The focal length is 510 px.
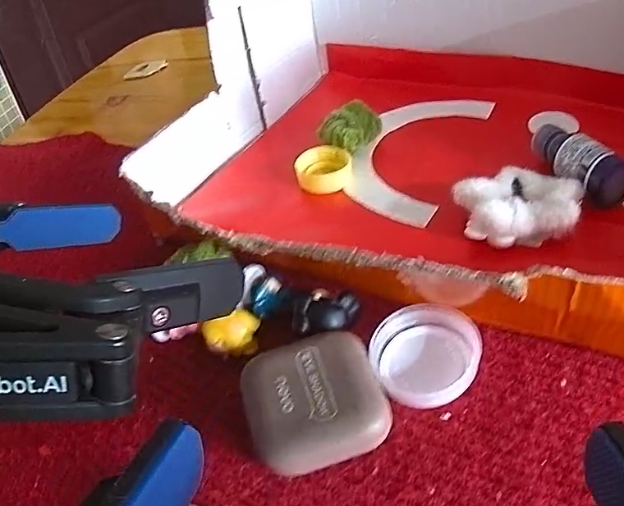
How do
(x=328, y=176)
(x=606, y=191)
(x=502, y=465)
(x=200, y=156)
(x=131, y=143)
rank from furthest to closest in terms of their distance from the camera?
(x=131, y=143) → (x=200, y=156) → (x=328, y=176) → (x=606, y=191) → (x=502, y=465)

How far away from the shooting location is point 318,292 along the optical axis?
0.20 metres

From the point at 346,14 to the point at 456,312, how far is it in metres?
0.26

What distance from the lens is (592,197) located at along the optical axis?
8.55 inches

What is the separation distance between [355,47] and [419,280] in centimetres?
24.8

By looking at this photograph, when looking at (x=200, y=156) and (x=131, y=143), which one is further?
(x=131, y=143)

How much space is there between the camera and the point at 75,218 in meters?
0.20

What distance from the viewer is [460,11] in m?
0.30

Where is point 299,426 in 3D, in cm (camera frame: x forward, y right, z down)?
(16.0, -0.5, 5.7)

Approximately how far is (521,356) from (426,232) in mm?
77

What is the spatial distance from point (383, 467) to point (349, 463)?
0.48 inches

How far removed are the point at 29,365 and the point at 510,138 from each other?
0.906 feet

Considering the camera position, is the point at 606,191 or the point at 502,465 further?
the point at 606,191

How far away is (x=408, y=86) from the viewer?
0.35 metres

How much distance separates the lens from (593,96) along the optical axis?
0.29 metres

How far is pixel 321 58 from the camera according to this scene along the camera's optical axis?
0.38 meters

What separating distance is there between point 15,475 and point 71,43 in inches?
54.91

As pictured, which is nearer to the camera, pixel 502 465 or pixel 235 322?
pixel 502 465

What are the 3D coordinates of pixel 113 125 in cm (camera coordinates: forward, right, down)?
(43.2, -18.5, -11.8)

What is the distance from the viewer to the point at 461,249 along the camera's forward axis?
0.22 m

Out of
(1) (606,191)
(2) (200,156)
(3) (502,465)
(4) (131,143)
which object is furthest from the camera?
(4) (131,143)

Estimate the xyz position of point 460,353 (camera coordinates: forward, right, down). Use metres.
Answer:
(0.182, 0.055, 0.038)

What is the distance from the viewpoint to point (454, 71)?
331 mm
